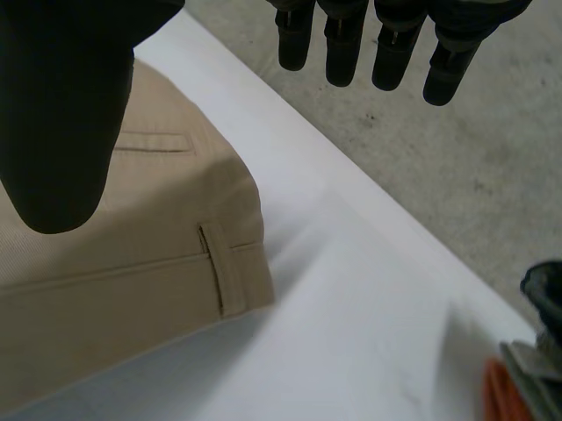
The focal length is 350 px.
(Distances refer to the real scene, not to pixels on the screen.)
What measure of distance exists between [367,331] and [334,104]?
0.420m

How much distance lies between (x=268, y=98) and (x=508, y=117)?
0.365m

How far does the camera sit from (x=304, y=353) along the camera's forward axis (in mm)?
237

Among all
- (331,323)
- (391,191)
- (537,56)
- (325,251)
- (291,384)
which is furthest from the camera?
(391,191)

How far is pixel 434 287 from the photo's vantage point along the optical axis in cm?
44.0

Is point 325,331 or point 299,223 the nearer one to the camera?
point 325,331

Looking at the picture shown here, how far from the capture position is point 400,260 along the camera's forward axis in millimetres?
434

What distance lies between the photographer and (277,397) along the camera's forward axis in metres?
0.204

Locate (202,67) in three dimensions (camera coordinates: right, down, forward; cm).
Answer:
(-11.0, -20.4, 50.4)

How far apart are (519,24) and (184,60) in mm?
462

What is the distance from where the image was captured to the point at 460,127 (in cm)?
53.0

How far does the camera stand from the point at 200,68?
49.9cm

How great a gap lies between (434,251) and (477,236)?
0.089m

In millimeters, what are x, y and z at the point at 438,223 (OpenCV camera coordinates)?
(272, 26, 583)

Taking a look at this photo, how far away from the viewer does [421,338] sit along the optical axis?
1.127ft

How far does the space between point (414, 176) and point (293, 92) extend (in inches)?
10.19

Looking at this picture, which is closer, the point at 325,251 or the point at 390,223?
the point at 325,251

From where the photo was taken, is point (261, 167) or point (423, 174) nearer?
point (261, 167)

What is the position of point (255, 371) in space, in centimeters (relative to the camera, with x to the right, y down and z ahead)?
(-1.3, 9.9, 20.7)

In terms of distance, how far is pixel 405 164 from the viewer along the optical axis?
0.579 meters

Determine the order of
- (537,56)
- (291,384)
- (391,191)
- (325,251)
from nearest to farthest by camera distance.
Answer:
(291,384) → (325,251) → (537,56) → (391,191)

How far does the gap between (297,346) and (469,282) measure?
15.91 inches

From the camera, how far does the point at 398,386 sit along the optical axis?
0.915ft
